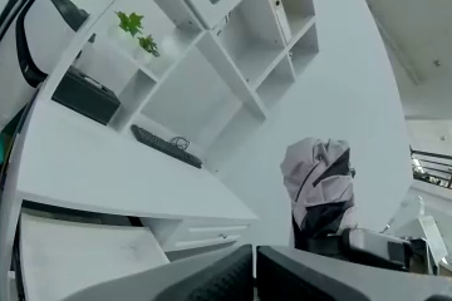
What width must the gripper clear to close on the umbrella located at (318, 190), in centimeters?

7.2 cm wide.

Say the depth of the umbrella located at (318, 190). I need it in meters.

0.185 m.

